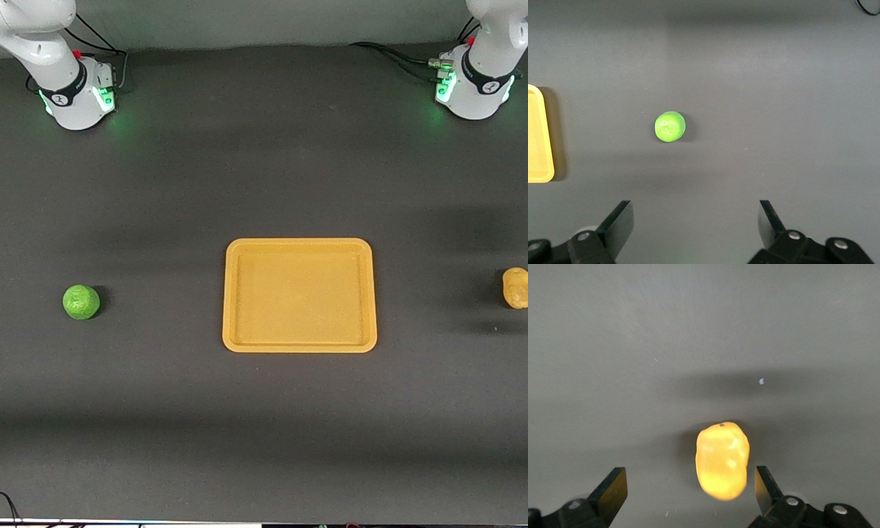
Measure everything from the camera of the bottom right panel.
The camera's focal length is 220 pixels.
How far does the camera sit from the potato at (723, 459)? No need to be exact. 23 cm
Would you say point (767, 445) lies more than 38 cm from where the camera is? nope
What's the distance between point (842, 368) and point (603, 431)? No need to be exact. 30 cm
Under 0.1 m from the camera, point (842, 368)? nope
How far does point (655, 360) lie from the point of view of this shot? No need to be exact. 26 cm
